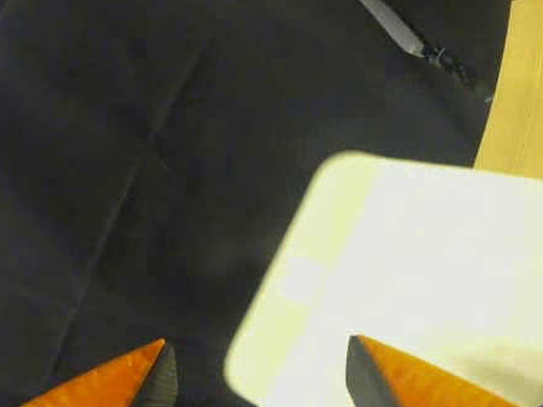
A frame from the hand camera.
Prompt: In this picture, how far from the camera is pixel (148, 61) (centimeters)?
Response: 62.8 cm

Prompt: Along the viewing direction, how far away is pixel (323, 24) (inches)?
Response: 29.3 in

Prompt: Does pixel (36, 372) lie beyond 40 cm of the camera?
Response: yep

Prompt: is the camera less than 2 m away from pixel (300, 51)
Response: yep

